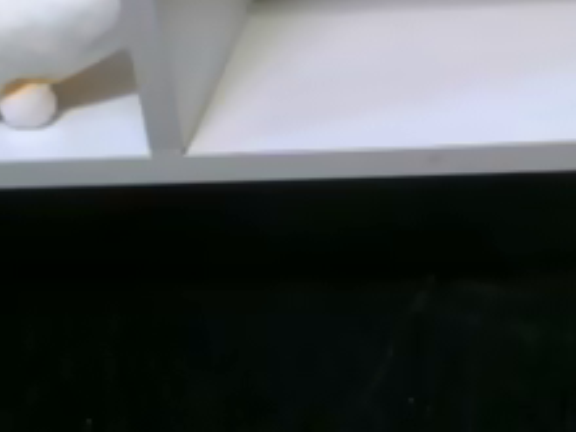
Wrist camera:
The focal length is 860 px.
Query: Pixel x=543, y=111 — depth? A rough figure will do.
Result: about 0.32m
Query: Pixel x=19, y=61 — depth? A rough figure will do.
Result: about 0.34m
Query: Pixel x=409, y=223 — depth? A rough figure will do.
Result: about 0.41m
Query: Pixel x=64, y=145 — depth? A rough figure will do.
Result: about 0.34m
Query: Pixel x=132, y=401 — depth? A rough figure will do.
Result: about 0.35m
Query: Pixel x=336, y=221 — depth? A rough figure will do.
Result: about 0.42m
